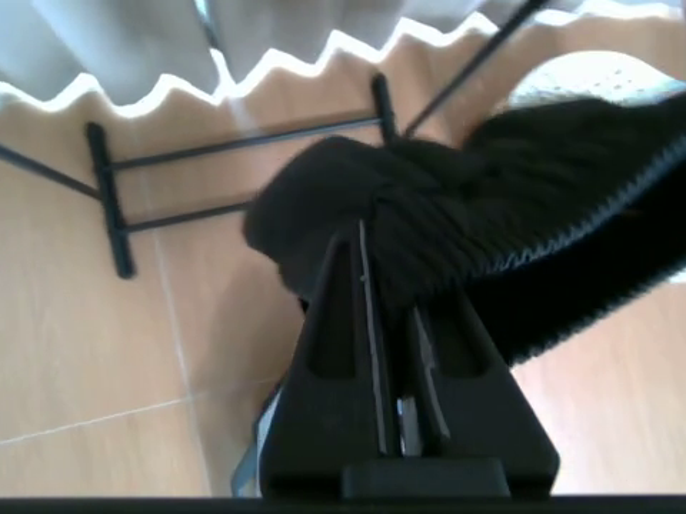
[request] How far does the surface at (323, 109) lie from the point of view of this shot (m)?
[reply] 1.286 metres
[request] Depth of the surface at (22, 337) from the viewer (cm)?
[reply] 116.1 centimetres
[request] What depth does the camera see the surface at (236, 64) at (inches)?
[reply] 46.7 inches
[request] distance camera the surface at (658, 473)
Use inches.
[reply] 53.6 inches
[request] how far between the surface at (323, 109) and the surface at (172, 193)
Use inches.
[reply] 18.4 inches
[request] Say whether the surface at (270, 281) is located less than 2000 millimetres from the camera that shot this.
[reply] yep
